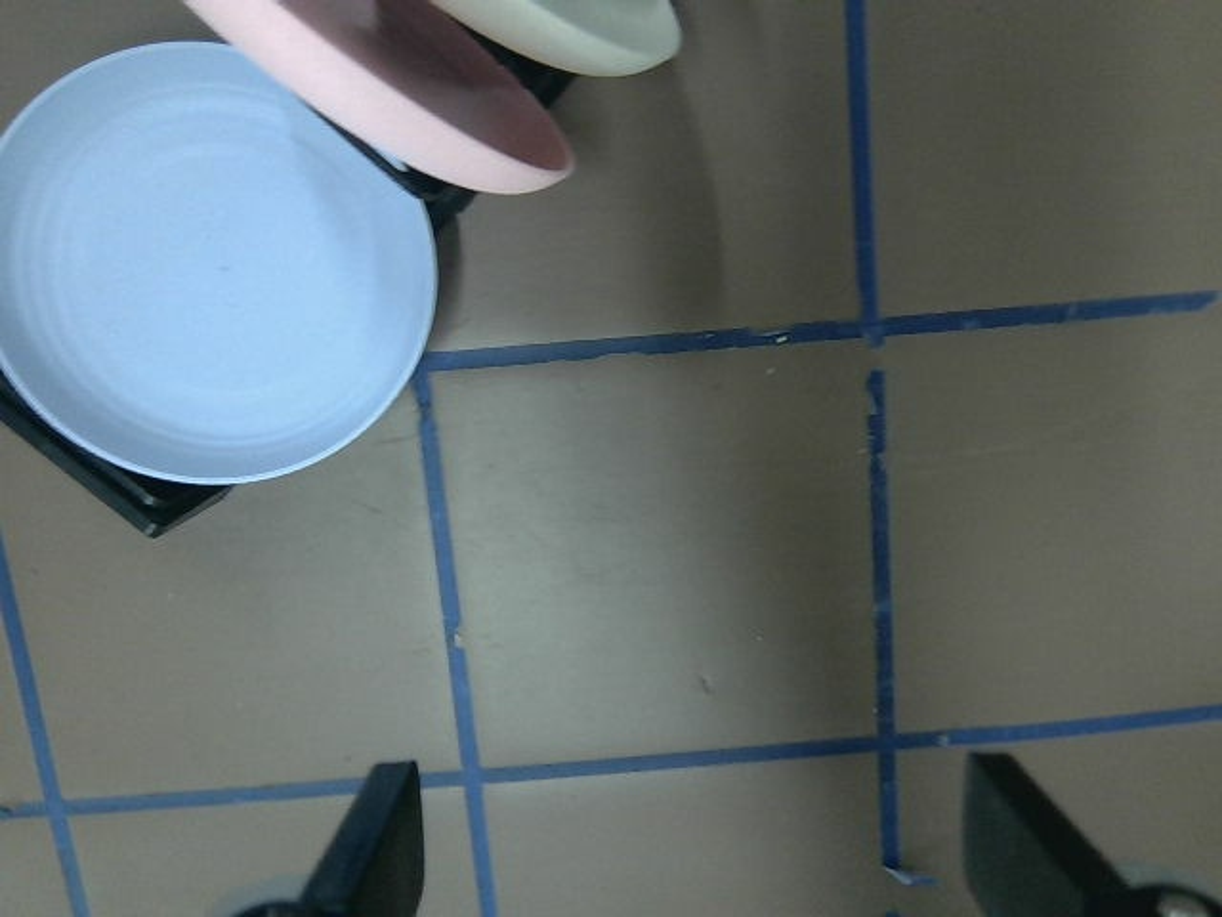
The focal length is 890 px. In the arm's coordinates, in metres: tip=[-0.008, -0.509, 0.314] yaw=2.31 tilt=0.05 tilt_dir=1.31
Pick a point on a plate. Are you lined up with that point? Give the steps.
Plate: pixel (218, 281)
Where the gripper would land: (627, 475)
Offset right in the picture ≈ -0.198 m
Offset up in the picture ≈ 0.106 m
Picture right, in the arm's axes = (cos(yaw), sin(yaw)) = (cos(2.31), sin(2.31)) = (-0.674, 0.739)
Picture up, in the arm's axes = (-sin(yaw), cos(yaw)) = (-0.739, -0.674)
Move = offset right × picture right + offset up × picture up = -0.198 × (-0.674, 0.739) + 0.106 × (-0.739, -0.674) = (0.055, -0.218) m
Target = tip + move = (-0.008, -0.509) + (0.055, -0.218) = (0.047, -0.727) m
Distance to move = √(0.055² + (-0.218)²) = 0.225 m
Lined up (within 0.02 m)? 0.225 ≥ 0.02, so no
